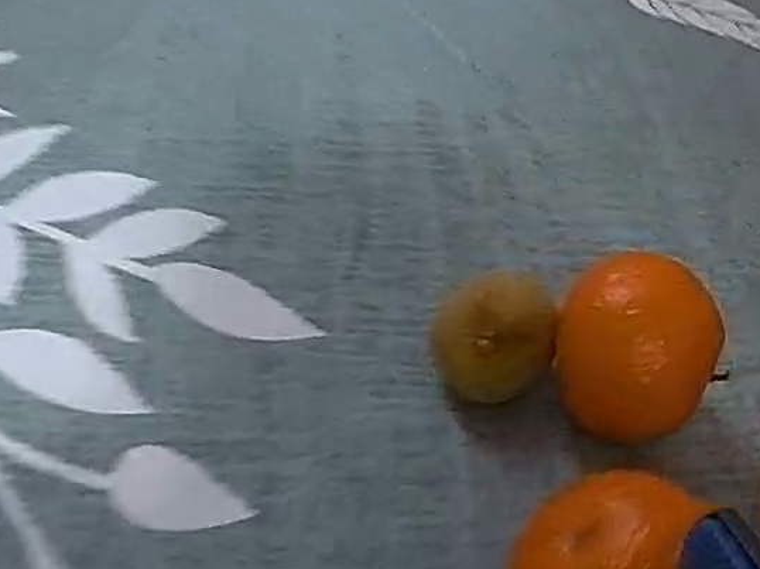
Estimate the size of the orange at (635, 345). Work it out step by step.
Physical size: about 3.9 cm
Endpoints: (602, 436), (667, 257)
Size in pixels = sqrt((667 - 602)^2 + (436 - 257)^2) = 190 px
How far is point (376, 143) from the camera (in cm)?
24.0
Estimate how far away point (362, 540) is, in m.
0.16
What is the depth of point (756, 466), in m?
0.17
